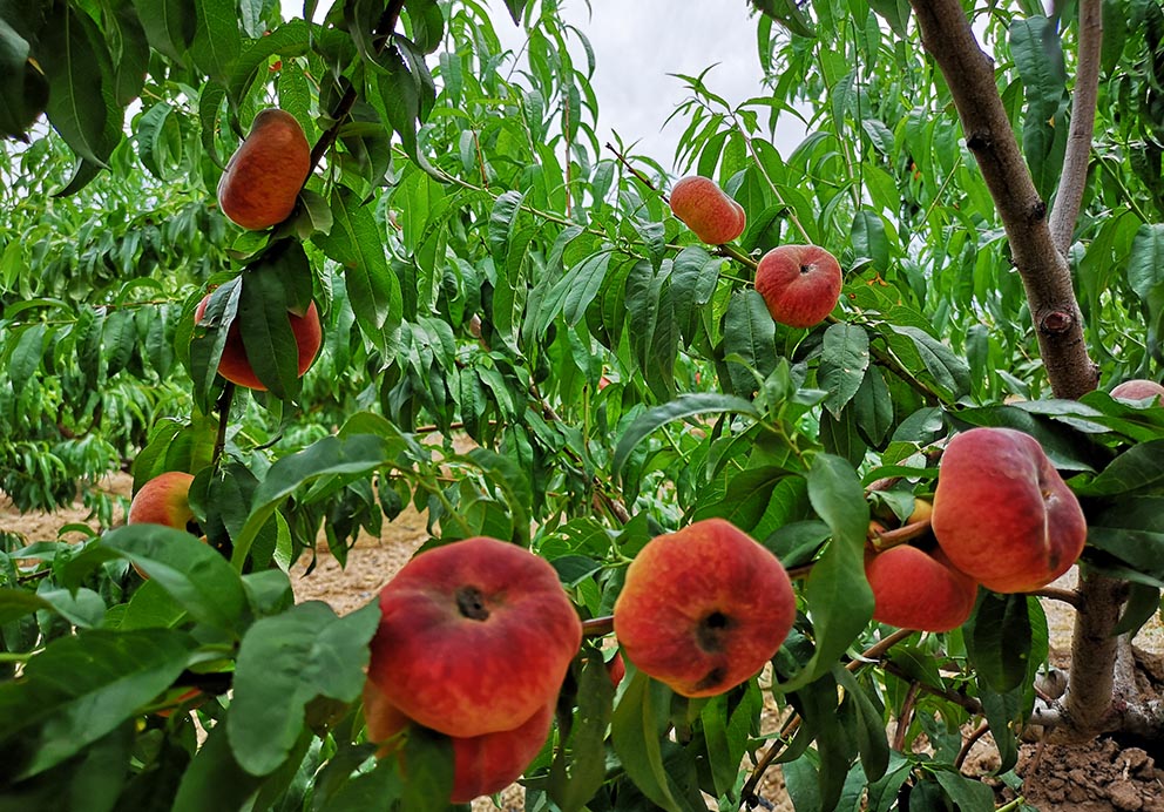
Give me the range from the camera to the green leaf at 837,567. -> 0.430m
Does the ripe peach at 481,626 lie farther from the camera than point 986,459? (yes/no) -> No
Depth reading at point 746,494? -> 0.528m
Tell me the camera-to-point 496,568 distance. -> 0.426m
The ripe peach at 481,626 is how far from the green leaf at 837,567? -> 0.136m
